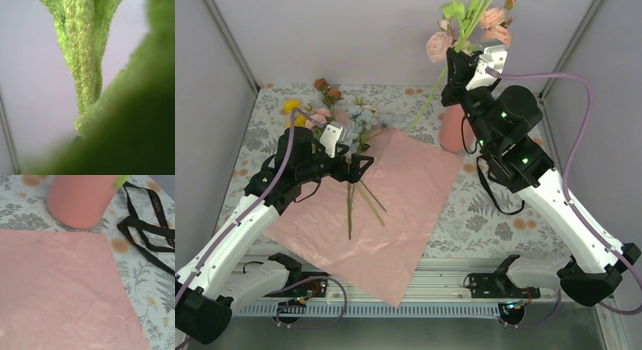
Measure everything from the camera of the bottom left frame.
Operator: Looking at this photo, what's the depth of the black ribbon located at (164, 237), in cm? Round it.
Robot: 61 cm.
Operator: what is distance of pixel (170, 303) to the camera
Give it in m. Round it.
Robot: 0.50 m.
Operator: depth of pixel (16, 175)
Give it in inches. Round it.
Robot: 21 in.
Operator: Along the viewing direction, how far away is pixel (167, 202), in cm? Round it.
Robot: 70 cm.
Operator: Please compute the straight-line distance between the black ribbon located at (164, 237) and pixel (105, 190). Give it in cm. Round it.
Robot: 24 cm.
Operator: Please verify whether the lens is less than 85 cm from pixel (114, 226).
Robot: Yes.
